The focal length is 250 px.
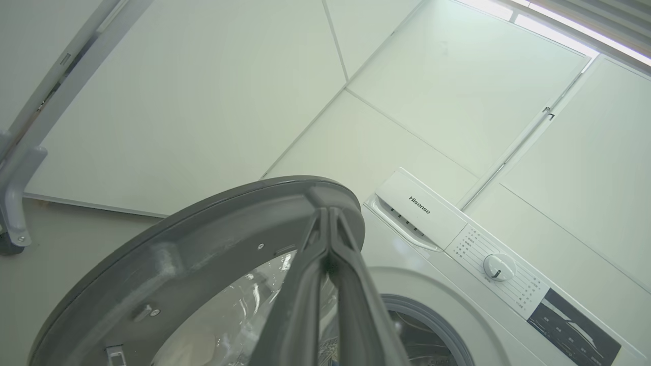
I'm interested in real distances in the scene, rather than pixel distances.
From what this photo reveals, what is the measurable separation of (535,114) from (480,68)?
12.63 inches

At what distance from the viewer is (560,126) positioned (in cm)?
102.5

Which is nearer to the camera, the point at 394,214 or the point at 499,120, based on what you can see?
the point at 394,214

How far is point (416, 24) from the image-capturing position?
1287 millimetres

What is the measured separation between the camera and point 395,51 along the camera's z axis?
1287mm

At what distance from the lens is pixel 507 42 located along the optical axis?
1146 millimetres

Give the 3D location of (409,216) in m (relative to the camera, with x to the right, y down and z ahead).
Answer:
(0.188, 0.085, 0.550)

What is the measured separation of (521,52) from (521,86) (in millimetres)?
182

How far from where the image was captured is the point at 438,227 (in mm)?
532

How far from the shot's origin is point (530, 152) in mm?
1037

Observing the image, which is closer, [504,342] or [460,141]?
[504,342]

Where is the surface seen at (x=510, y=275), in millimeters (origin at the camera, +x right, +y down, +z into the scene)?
(366, 192, 476)

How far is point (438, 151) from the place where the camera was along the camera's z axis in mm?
1135

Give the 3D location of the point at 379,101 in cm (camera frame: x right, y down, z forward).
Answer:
(27.5, -39.0, 125.3)

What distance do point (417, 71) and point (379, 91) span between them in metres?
0.215

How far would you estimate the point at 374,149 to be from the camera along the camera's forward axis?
3.952ft

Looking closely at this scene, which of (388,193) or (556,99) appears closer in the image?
(388,193)

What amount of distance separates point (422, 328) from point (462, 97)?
1.052 meters

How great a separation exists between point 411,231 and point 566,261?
0.875 meters

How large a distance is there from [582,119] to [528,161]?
30.5cm

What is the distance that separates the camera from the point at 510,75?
3.661 feet
